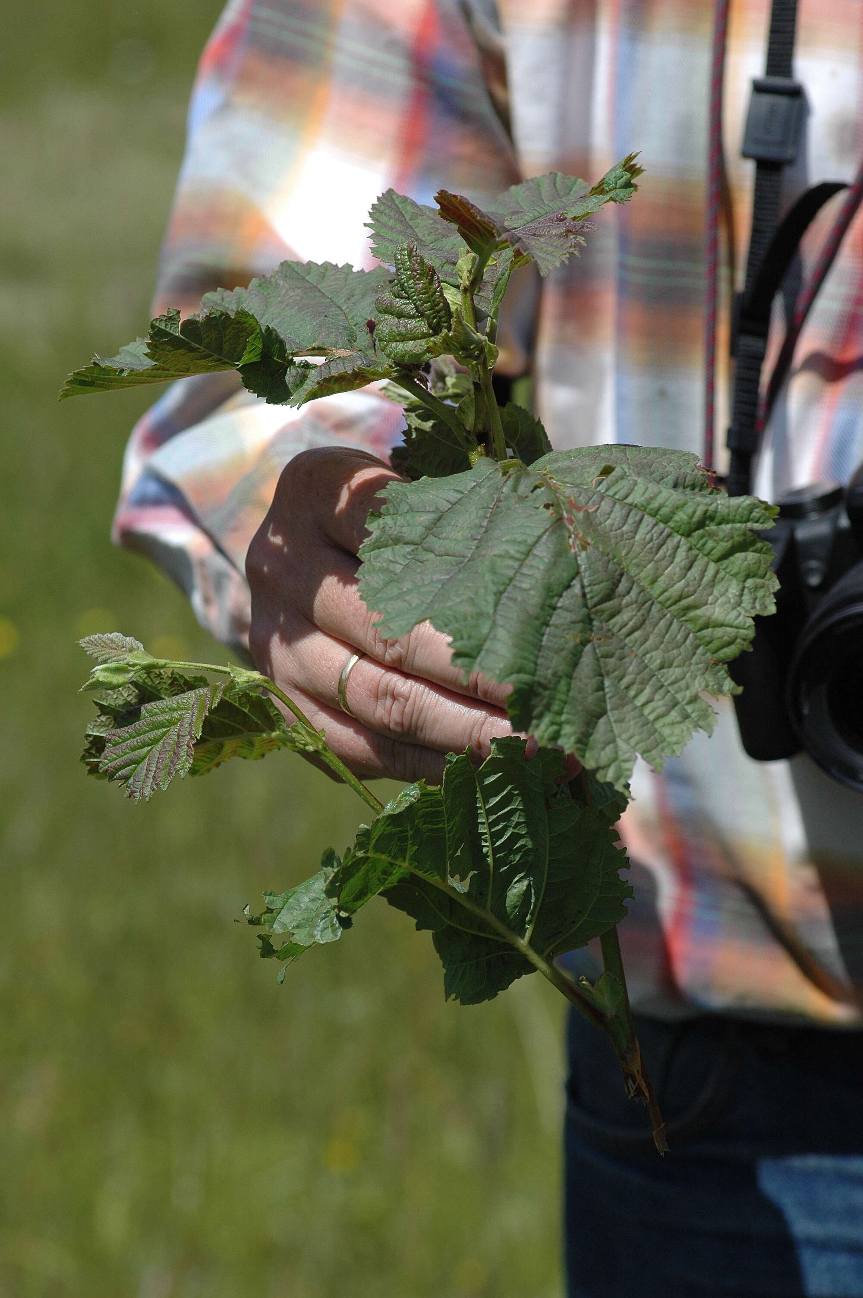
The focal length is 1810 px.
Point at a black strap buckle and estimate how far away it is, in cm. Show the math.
Position in the image: (773, 120)
Edges: (768, 161), (780, 77)
Apparent size = sqrt((780 - 768)^2 + (161 - 77)^2) = 85 px
Physical size ≈ 4.5 cm
Depth = focal length * physical size / apparent size = 1810 * 4.5 / 85 = 95.8 cm
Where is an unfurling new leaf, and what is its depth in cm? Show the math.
Position in the image: (175, 722)
Edges: (98, 711), (316, 745)
Apparent size = sqrt((316 - 98)^2 + (745 - 711)^2) = 221 px
Physical size ≈ 8.4 cm
Depth = focal length * physical size / apparent size = 1810 * 8.4 / 221 = 68.8 cm
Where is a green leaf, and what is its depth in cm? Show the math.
Position in the image: (581, 590)
Edges: (367, 539), (749, 632)
Apparent size = sqrt((749 - 367)^2 + (632 - 539)^2) = 393 px
Physical size ≈ 12.9 cm
Depth = focal length * physical size / apparent size = 1810 * 12.9 / 393 = 59.4 cm
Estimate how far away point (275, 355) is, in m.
0.65
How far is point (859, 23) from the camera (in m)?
0.96
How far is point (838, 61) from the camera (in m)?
0.97
